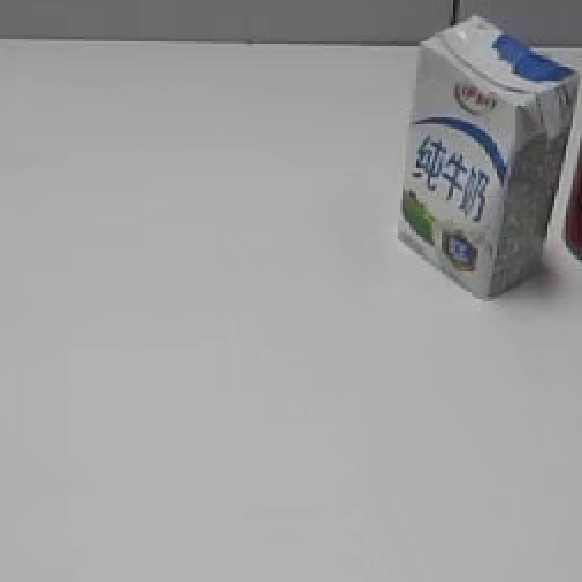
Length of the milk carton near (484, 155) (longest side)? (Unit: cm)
11.1 cm
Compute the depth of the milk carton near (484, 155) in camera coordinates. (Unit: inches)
18.3 in
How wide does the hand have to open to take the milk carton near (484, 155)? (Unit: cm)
6.8 cm
